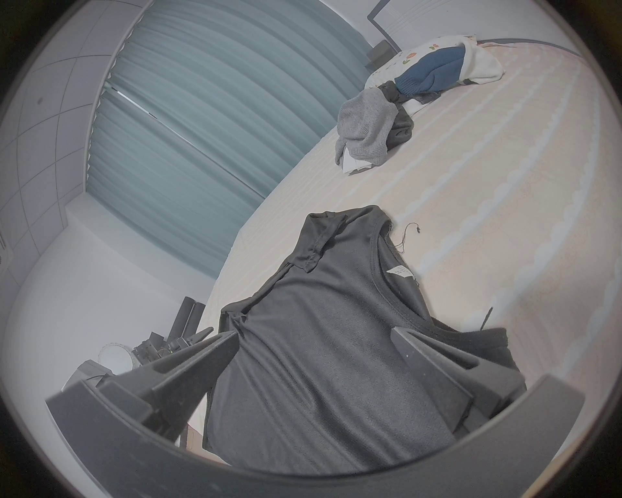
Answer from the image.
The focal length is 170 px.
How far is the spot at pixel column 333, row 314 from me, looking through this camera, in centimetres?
Close to 20 cm.
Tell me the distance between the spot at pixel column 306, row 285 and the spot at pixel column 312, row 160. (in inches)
Looks like 30 in.
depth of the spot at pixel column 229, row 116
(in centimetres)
Roughly 110 cm.
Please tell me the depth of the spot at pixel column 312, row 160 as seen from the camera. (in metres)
It's about 0.82 m away.
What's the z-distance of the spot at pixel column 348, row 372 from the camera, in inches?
Around 6 in.
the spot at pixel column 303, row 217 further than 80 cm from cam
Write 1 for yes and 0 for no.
0
